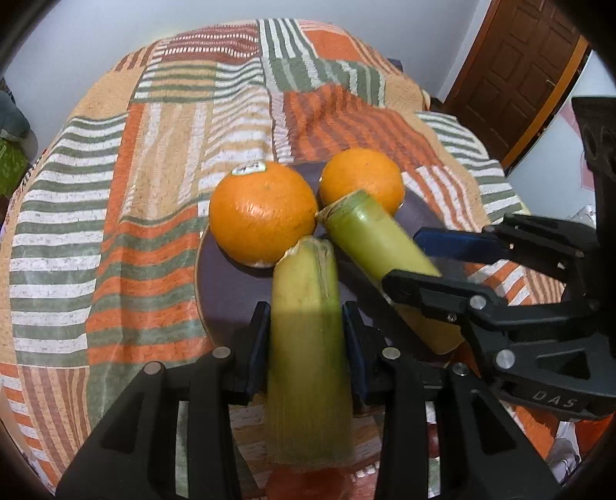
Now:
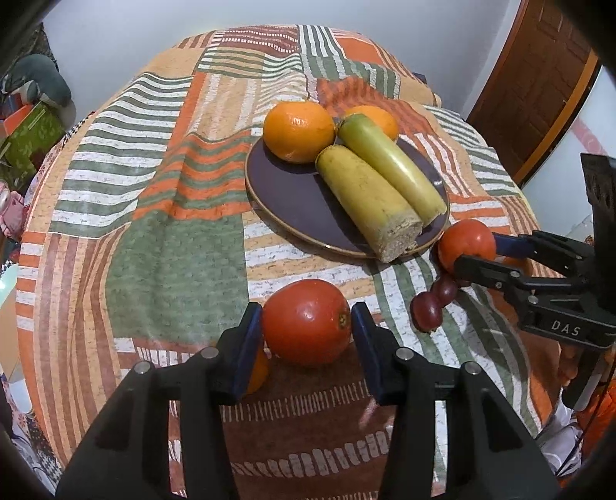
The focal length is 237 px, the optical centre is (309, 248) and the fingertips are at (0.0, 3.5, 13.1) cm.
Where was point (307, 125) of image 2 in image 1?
[270, 215]
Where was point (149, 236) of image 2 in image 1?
[111, 391]
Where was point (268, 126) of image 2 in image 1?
[216, 216]
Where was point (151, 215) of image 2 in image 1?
[106, 371]
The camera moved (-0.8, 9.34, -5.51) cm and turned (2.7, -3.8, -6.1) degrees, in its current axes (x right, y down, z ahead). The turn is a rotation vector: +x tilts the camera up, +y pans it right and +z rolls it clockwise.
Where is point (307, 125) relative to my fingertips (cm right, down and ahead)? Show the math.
Same point in image 1: (270, 215)
Lens distortion: too large to triangulate
Estimated depth ≈ 17.8 cm
Right of the camera ≈ -0.1 cm
Down from the camera ≈ -10.1 cm
From the fingertips = (right, down, depth) − fingertips = (-0.1, -10.1, 17.8) − (0.0, 3.5, 13.1) = (-0.1, -13.6, 4.7) cm
Would the fingertips close on that exact spot? no
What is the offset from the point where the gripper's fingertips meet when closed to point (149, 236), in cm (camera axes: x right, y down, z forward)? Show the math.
Same point in image 1: (111, 391)
Lens distortion: too large to triangulate
Estimated depth ≈ 14.6 cm
Right of the camera ≈ -11.8 cm
Down from the camera ≈ -0.9 cm
From the fingertips = (right, down, depth) − fingertips = (-11.8, -0.9, 14.6) − (0.0, 3.5, 13.1) = (-11.8, -4.4, 1.5) cm
Would the fingertips close on that exact spot? no
